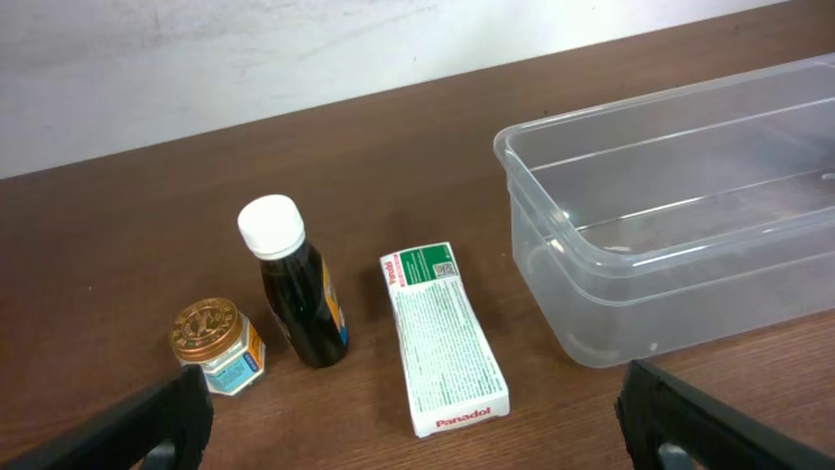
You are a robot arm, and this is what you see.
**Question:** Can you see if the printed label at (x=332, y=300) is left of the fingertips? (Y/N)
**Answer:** Y.

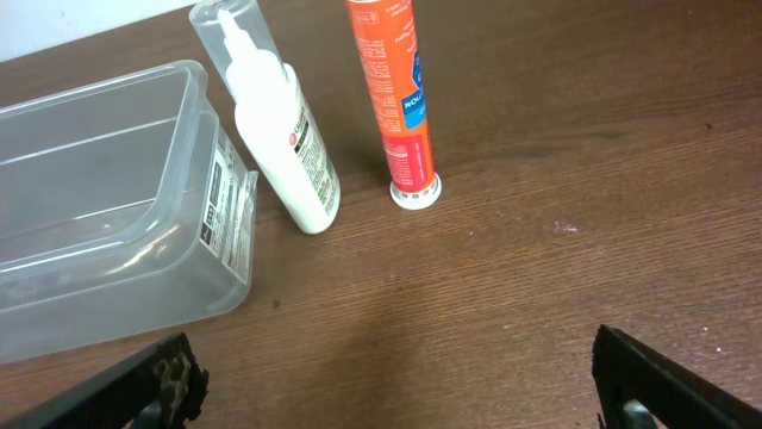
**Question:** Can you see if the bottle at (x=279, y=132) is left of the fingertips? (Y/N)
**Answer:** Y.

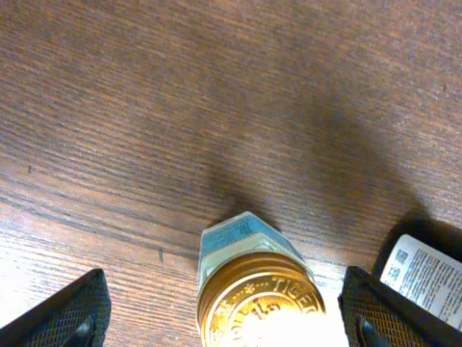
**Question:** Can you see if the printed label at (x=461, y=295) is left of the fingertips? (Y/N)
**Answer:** N.

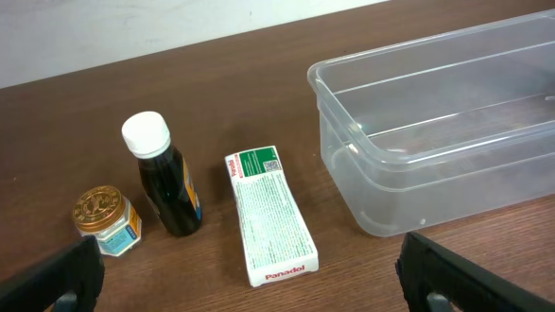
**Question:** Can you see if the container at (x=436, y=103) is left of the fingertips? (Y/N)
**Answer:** N.

